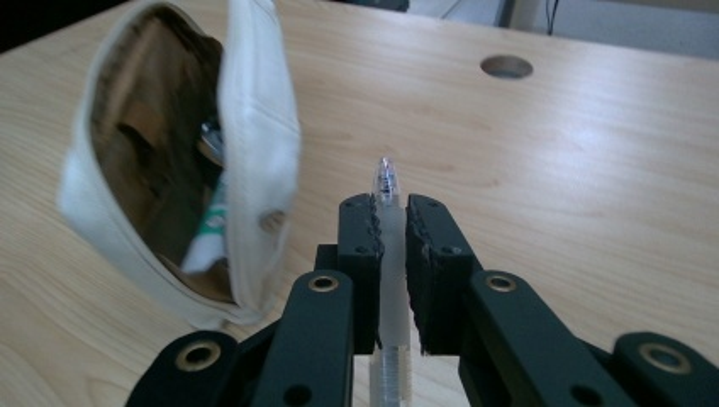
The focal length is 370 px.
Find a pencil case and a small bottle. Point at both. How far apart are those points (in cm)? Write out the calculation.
Pencil case: pixel (141, 182), depth ≈ 17.4 cm
Small bottle: pixel (207, 250), depth ≈ 17.3 cm
Difference across the image ≈ 4.5 cm
Depth difference = 17.4 − 17.3 = 0.1 cm
Straight-line distance = √(difference across the image² + depth difference²) = √(4.5² + 0.1²) = 4.5 cm
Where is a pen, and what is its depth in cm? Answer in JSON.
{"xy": [392, 368], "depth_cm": 8.5}
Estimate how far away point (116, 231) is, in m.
0.137
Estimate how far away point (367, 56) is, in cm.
38.9
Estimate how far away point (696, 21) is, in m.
1.713
